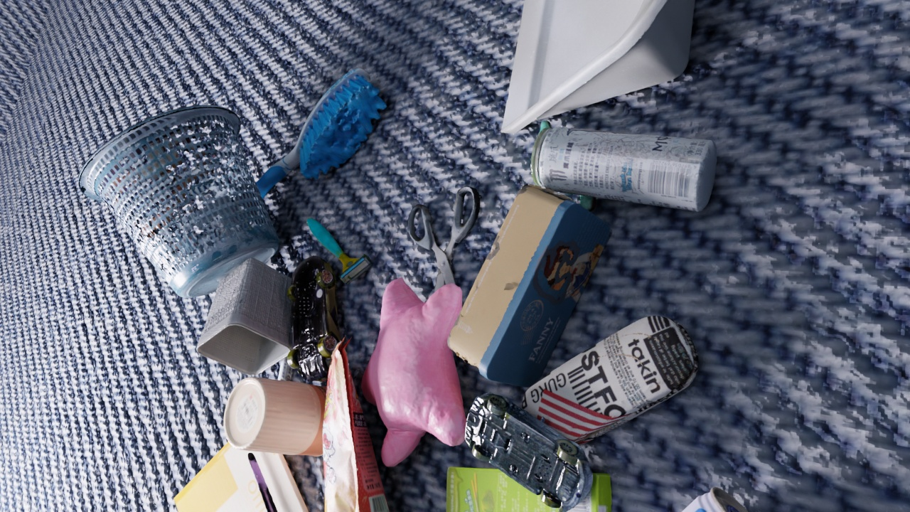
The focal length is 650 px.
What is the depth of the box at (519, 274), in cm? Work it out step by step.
Edges: (572, 201), (484, 377)
Real size parallel to the image plane ≈ 17.7 cm
Apparent size = √((572 − 484)² + (377 − 201)²) = 197 px
Distance from the camera = focal length × real size / apparent size = 650 × 17.7 / 197 = 58.4 cm
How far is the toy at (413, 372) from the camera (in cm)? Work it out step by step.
Edges: (395, 279), (399, 463)
Real size parallel to the image plane ≈ 18.8 cm
Apparent size = √((399 − 395)² + (463 − 279)²) = 184 px
Distance from the camera = focal length × real size / apparent size = 650 × 18.8 / 184 = 66.4 cm
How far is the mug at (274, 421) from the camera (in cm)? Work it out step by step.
Edges: (223, 416), (322, 416)
Real size parallel to the image plane ≈ 11.4 cm
Apparent size = 322 − 223 = 99 px
Distance from the camera = focal length × real size / apparent size = 650 × 11.4 / 99 = 74.8 cm
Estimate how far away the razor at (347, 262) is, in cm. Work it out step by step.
Edges: (311, 217), (350, 281)
Real size parallel to the image plane ≈ 9.6 cm
Apparent size = √((350 − 311)² + (281 − 217)²) = 75 px
Distance from the camera = focal length × real size / apparent size = 650 × 9.6 / 75 = 83.2 cm
